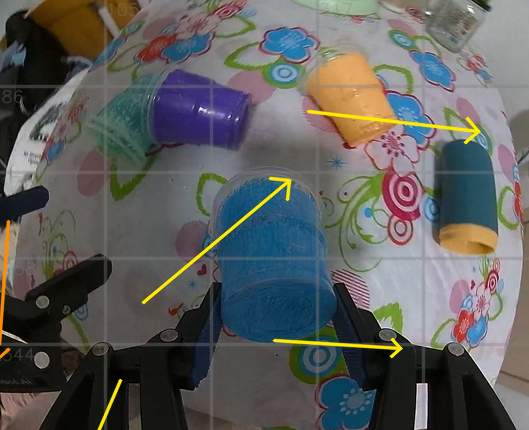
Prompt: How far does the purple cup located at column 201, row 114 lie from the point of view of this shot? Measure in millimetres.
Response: About 171 mm from the camera.

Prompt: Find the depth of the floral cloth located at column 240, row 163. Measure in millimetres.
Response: Close to 218 mm.

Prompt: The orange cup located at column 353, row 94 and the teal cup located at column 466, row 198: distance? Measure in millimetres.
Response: Estimated: 135 mm.

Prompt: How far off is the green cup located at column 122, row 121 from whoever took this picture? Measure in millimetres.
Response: Around 166 mm.

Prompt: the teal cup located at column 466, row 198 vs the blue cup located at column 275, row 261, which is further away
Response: The teal cup, it's more distant.

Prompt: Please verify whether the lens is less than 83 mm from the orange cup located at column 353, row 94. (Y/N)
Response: N.

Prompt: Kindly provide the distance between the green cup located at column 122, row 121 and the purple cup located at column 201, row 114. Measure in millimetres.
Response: Somewhere around 69 mm.

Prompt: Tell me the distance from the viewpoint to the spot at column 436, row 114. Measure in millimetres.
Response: 227 mm.

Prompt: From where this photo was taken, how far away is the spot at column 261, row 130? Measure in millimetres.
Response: About 225 mm.

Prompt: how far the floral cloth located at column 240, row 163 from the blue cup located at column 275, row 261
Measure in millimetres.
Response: That's roughly 144 mm.

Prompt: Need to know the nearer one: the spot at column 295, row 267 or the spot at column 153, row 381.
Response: It's the spot at column 153, row 381.

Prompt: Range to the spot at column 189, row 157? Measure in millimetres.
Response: It's 221 mm away.

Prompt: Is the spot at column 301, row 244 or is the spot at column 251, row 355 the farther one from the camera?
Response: The spot at column 251, row 355.

